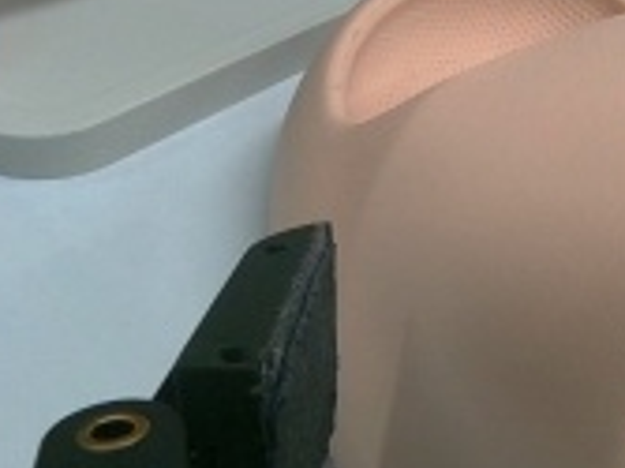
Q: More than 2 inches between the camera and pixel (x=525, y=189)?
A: yes
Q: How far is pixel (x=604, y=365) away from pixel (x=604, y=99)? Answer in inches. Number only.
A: 1.3
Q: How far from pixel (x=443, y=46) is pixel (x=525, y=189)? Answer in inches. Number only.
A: 3.8
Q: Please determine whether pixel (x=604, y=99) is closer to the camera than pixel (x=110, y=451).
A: no
